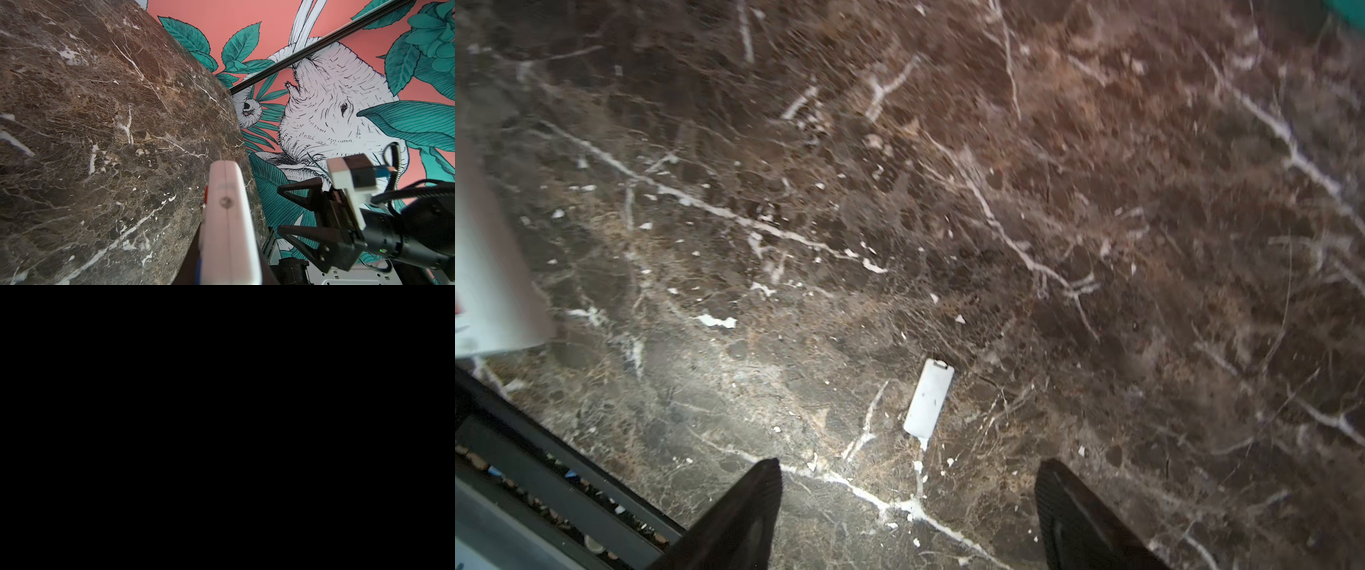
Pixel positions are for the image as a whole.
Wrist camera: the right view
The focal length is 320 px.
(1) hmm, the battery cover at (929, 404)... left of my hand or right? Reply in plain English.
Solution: For alignment with the battery cover at (929, 404), the direction of travel is right.
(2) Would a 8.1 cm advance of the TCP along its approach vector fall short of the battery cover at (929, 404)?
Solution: yes
